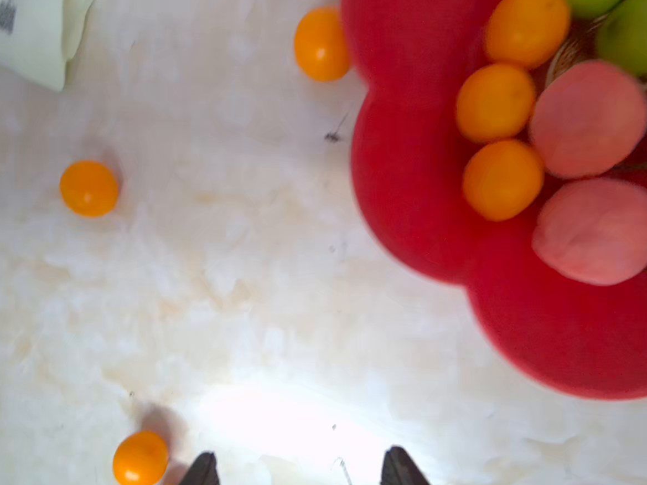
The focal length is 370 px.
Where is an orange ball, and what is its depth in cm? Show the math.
Position in the image: (139, 463)
Edge pixels: (122, 442), (159, 480)
Size in pixels = sqrt((159 - 122)^2 + (480 - 442)^2) = 53 px
Physical size: about 3.1 cm
Distance = focal length * physical size / size in pixels = 370 * 3.1 / 53 = 21.6 cm
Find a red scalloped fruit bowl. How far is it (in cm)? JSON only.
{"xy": [608, 344], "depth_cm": 15.0}
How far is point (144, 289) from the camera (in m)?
0.247
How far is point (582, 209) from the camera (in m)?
0.150
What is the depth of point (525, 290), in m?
0.162
